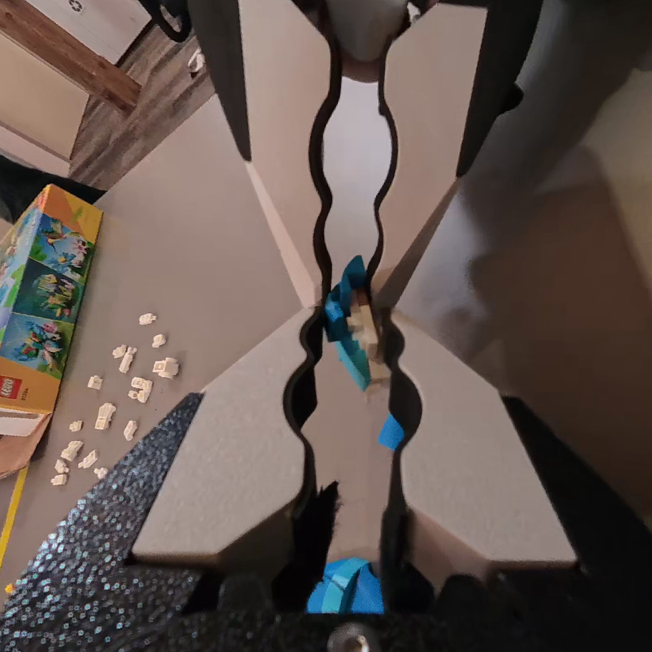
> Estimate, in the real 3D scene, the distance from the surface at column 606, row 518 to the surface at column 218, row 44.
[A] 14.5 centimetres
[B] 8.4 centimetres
[A]
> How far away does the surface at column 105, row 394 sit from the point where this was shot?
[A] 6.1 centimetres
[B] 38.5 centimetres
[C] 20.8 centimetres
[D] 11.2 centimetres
[B]
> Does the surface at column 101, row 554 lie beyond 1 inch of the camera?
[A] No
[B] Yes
[B]
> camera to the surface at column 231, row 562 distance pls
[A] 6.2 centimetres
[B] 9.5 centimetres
[A]
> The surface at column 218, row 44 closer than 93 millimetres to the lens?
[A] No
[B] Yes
[A]
